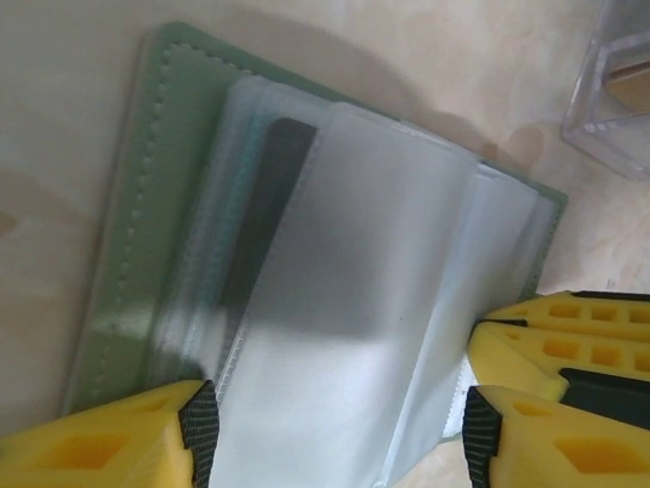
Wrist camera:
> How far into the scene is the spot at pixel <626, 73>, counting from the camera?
16.5 cm
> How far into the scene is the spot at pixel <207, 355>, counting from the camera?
9.4 cm
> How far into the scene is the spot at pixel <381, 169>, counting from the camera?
10.2 cm
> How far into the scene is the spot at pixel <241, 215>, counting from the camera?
8.9 cm
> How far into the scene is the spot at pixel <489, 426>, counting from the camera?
8.1 cm
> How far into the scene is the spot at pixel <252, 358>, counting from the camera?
9.9 cm
